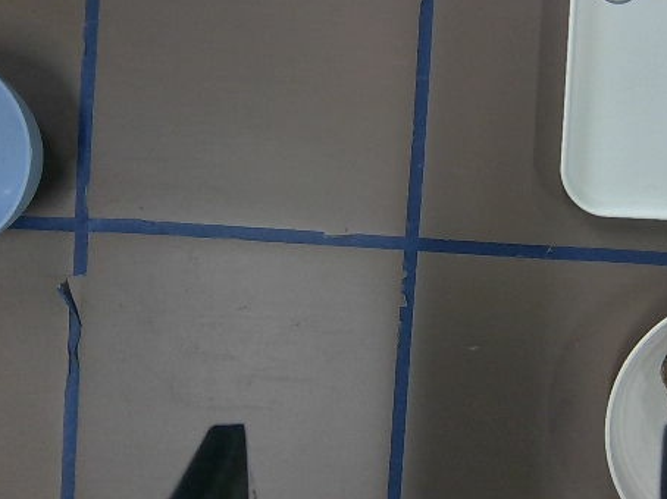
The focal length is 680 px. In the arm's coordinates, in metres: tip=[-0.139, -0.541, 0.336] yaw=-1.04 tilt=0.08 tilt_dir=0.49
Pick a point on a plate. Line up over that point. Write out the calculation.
Plate: pixel (635, 419)
Where the gripper would land: (412, 264)
Offset right in the image ~ 0.163 m
Offset up in the image ~ -0.114 m
Image right, in the arm's axes = (cos(yaw), sin(yaw)) = (cos(-1.04), sin(-1.04)) = (0.506, -0.862)
Image up, in the arm's axes = (-sin(yaw), cos(yaw)) = (0.862, 0.506)
Move = offset right * image right + offset up * image up = 0.163 * (0.506, -0.862) + (-0.114) * (0.862, 0.506) = (-0.016, -0.198) m
New position = tip + move = (-0.139, -0.541) + (-0.016, -0.198) = (-0.155, -0.739) m
Distance to move = sqrt((-0.016)**2 + (-0.198)**2) = 0.199 m
Lined up already (within 0.02 m)? 0.199 >= 0.02, so no
